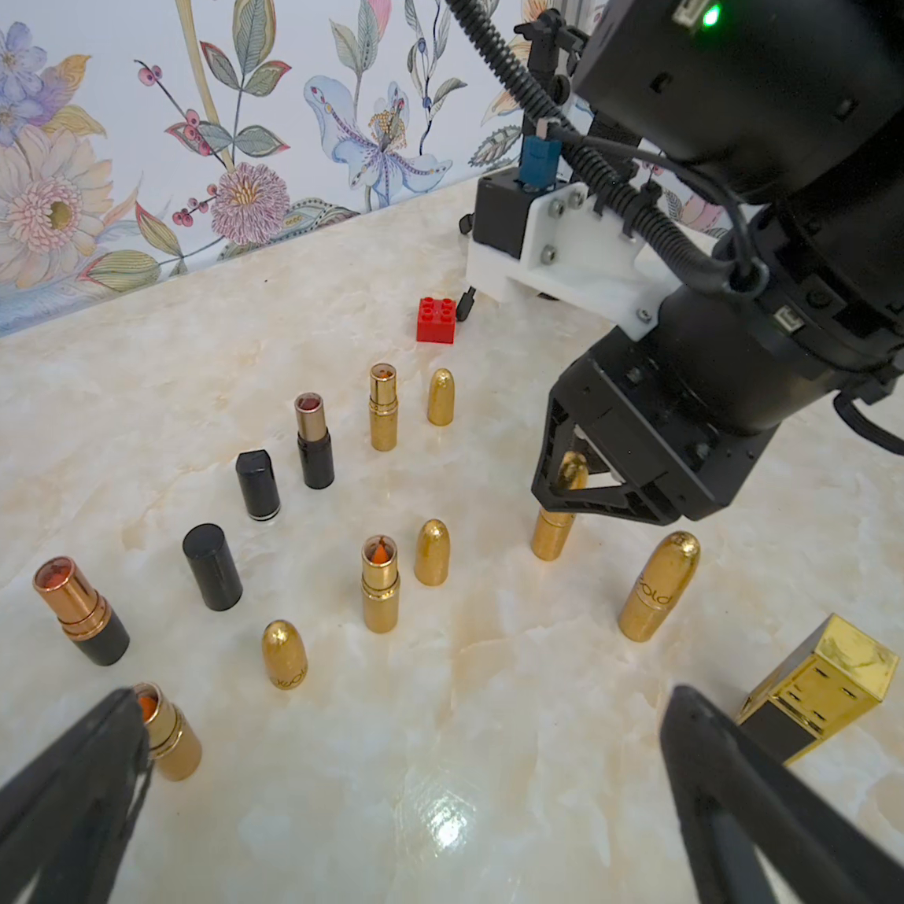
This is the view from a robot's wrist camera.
<question>How long is a straight line from the fingertips to the gold bullet lipstick at (x=551, y=536)?</question>
<answer>Approximately 21.9 cm.</answer>
